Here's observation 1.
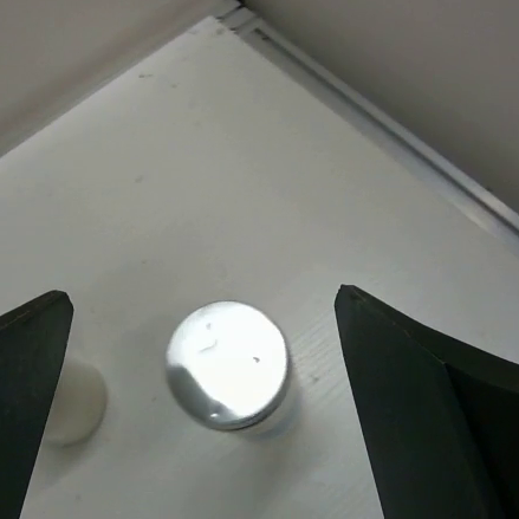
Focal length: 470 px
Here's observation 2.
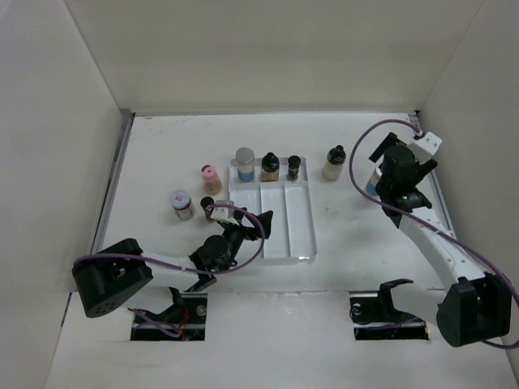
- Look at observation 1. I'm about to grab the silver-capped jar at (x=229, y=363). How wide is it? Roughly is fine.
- roughly 2 inches
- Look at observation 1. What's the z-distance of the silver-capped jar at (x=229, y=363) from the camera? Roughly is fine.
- roughly 8 inches
